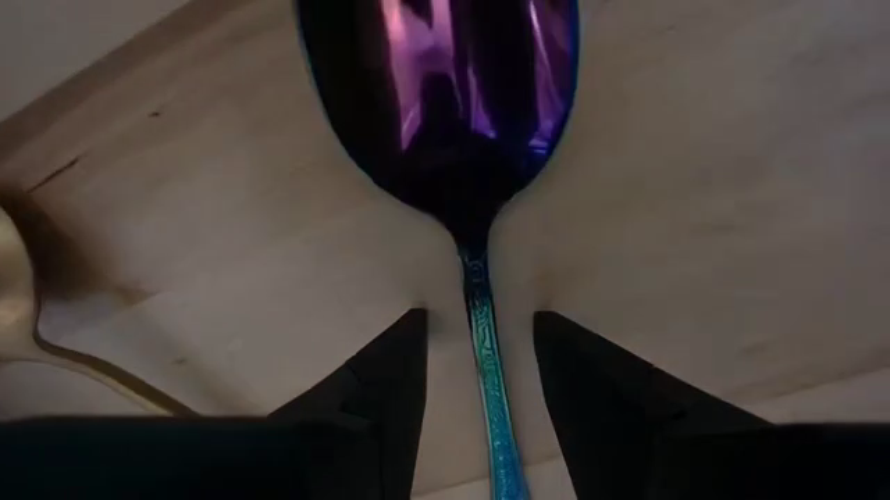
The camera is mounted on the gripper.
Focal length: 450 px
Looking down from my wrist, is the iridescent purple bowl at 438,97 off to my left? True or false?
true
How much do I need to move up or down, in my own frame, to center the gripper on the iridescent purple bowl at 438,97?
54 millimeters up
